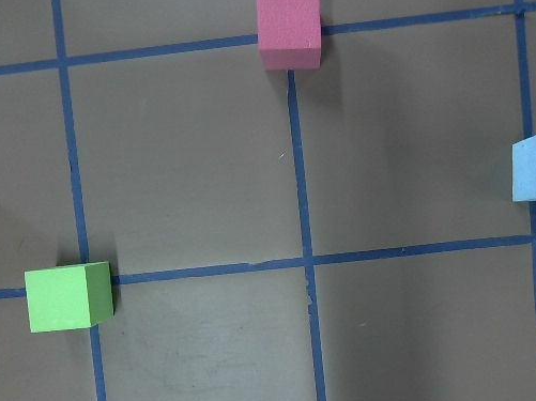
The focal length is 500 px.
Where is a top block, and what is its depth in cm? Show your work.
Pixel: (289, 17)
Endpoints: (258, 32), (320, 30)
Size in the image = sqrt((320 - 258)**2 + (32 - 30)**2) = 62 px
True size ~ 5.8 cm
Distance from the camera = focal length * true size / size in the image = 500 * 5.8 / 62 = 46.8 cm
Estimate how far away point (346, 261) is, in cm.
52.7
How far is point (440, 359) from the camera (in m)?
0.528
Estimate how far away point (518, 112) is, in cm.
51.5
